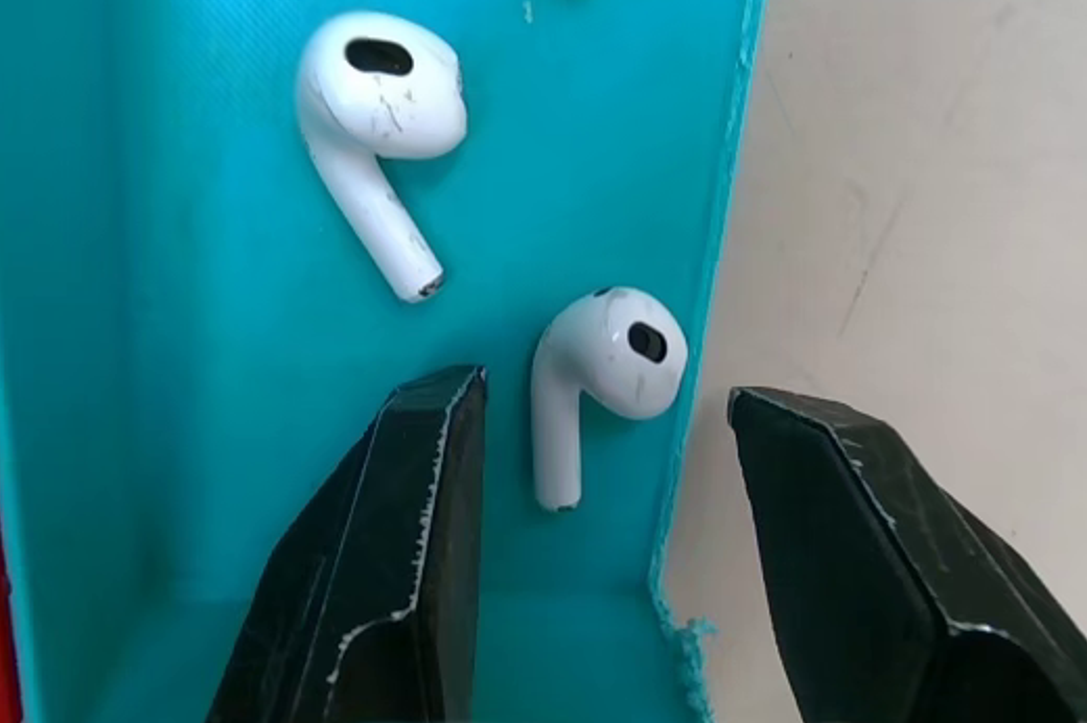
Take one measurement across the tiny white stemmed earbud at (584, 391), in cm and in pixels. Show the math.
Physical span ≈ 2.4 cm
Edge pixels: (533, 446), (664, 308)
Span in the image = √((664 - 533)² + (446 - 308)²) = 190 px
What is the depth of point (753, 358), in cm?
10.7
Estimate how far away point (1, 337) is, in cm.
7.0
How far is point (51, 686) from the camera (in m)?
0.081
